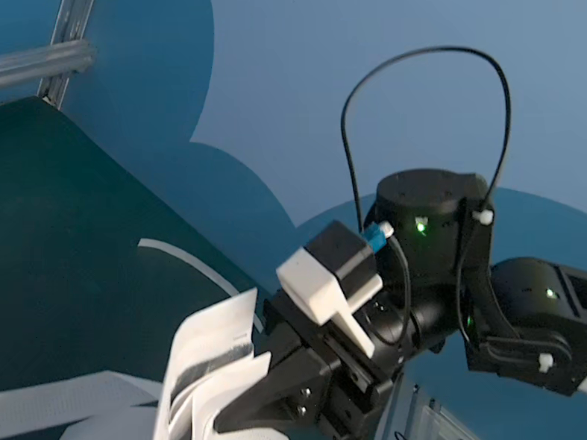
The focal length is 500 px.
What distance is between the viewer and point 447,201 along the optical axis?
34.6 centimetres

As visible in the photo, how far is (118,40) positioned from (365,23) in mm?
346

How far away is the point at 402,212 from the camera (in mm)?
346

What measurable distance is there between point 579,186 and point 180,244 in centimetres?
46.5

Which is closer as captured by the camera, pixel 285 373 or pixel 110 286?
pixel 285 373

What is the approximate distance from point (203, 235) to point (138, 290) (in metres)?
0.216

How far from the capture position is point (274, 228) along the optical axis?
0.759 meters

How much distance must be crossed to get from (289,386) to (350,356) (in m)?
0.045

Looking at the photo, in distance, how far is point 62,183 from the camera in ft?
2.076

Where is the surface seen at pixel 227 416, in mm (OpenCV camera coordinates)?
(-42, 116, 308)

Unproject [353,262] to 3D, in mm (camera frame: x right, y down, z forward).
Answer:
(29, 23, 293)

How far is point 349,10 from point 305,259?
0.418 metres

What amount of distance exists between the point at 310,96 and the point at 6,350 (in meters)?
0.464

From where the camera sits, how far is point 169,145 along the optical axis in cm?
75.5

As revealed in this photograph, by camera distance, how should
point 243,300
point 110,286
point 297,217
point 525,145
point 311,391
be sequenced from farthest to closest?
1. point 297,217
2. point 525,145
3. point 110,286
4. point 311,391
5. point 243,300

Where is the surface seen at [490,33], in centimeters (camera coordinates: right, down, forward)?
(19.1, -17.8, 60.9)

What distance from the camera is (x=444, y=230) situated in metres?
0.352

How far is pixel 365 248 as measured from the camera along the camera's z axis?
0.968ft

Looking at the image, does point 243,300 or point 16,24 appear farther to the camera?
point 16,24

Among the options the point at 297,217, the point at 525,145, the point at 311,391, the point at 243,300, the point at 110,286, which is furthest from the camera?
the point at 297,217

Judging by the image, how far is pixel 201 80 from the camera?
70.7 cm

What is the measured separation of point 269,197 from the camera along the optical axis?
743 millimetres

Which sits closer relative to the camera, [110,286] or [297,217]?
[110,286]
